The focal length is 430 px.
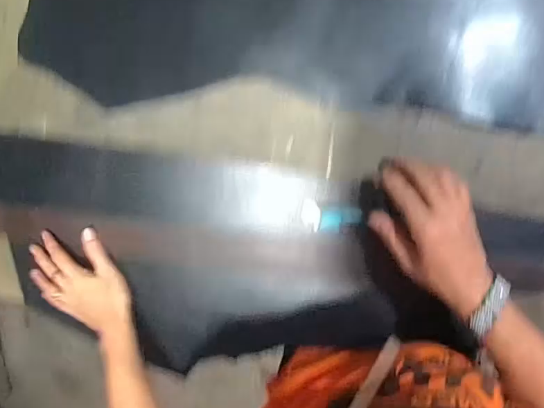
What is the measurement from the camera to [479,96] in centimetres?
44.5

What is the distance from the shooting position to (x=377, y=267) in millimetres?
511

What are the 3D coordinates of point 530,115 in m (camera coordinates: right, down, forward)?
(0.304, -0.113, 0.437)

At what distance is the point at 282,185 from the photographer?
49.7 cm

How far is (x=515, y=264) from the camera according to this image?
483 mm

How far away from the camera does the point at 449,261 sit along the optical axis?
1.265 ft

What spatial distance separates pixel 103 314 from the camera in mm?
497

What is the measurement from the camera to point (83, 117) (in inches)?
20.63

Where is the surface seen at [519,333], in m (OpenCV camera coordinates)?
(0.230, 0.121, 0.338)

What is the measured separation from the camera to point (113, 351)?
18.83 inches

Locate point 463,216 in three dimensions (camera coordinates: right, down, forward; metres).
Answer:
(0.192, 0.011, 0.400)

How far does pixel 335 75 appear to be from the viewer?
47.2cm
